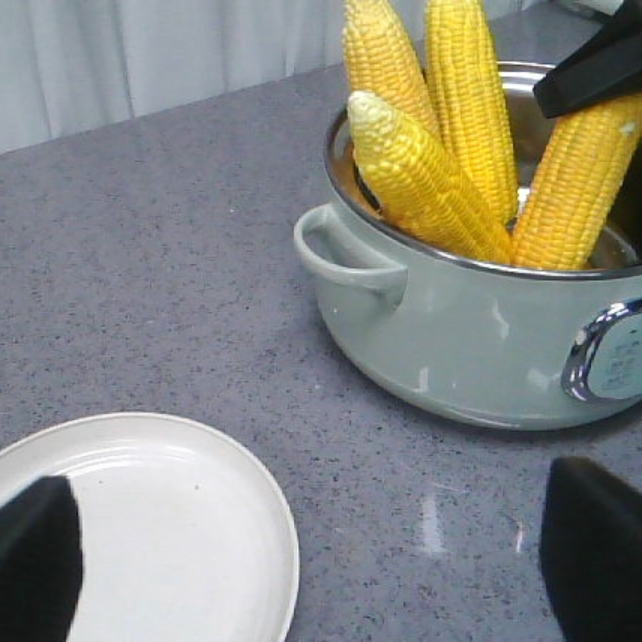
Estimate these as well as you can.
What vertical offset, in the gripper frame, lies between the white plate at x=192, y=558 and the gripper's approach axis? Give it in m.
down by 0.19 meters
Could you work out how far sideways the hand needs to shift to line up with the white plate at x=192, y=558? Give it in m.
left by 0.06 meters
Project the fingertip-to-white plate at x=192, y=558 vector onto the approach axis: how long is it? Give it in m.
0.22 meters
